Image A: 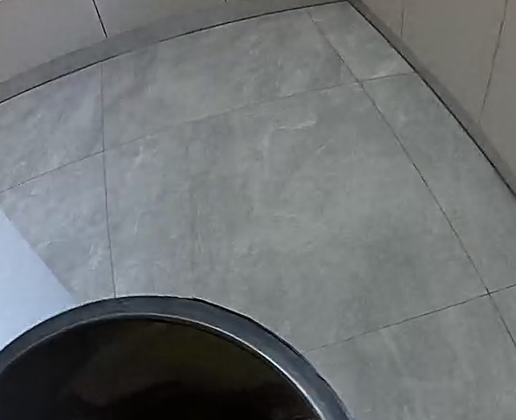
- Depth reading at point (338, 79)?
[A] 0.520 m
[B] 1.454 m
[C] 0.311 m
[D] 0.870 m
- B
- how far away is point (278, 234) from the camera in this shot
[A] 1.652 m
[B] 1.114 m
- B
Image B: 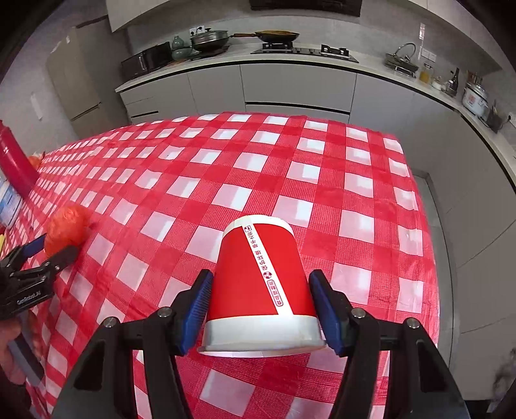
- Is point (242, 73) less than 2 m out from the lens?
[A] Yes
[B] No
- A
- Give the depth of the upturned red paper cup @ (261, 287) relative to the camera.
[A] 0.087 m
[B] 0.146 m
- A
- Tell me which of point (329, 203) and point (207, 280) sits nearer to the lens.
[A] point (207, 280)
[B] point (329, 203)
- A
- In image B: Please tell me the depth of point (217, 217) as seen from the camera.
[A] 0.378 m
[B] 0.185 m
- B
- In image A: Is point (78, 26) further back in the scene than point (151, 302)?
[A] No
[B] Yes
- B
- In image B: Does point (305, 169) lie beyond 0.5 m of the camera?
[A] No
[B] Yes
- A
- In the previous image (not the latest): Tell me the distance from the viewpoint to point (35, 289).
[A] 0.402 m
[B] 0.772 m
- B
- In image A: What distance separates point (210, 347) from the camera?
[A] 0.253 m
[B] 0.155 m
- A
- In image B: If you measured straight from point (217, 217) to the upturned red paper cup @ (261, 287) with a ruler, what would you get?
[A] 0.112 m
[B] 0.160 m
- A
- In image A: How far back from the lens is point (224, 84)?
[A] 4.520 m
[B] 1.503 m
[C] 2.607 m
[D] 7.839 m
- B
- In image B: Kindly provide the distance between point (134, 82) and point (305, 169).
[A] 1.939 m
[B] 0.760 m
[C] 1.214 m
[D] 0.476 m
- A
